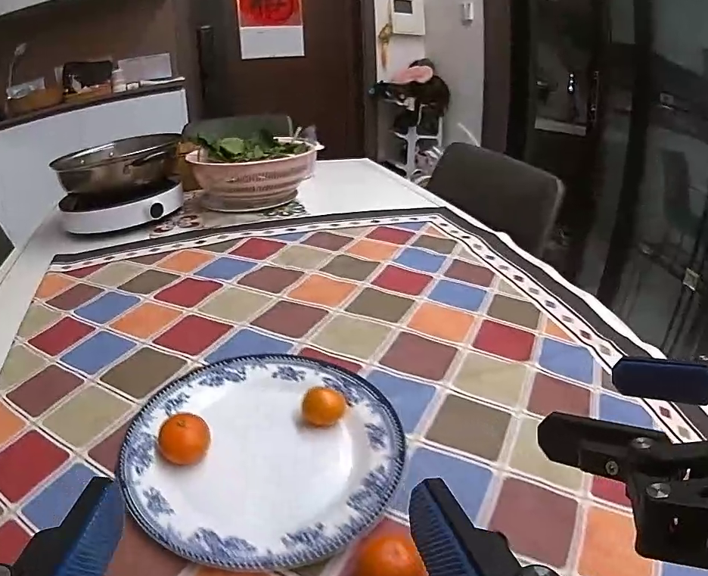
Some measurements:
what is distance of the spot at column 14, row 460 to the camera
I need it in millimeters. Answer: ~294mm
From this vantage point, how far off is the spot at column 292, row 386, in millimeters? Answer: ~397mm
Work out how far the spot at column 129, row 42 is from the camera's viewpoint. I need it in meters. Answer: ~1.758m
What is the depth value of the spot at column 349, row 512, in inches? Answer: ~11.0in
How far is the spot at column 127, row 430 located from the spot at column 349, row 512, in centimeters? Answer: ~18.8cm
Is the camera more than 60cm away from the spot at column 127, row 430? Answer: no
